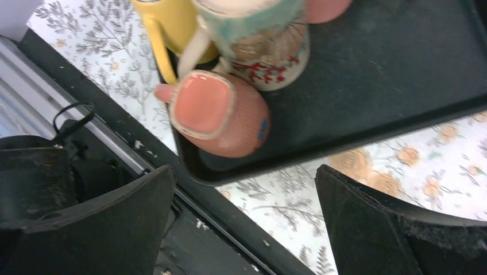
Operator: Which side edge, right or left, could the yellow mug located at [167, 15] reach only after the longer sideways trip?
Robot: right
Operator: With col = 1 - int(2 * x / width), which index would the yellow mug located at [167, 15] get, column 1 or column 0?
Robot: column 1
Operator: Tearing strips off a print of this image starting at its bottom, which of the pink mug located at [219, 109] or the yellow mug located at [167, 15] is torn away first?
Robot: the pink mug
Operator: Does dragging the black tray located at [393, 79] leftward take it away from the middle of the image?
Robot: no
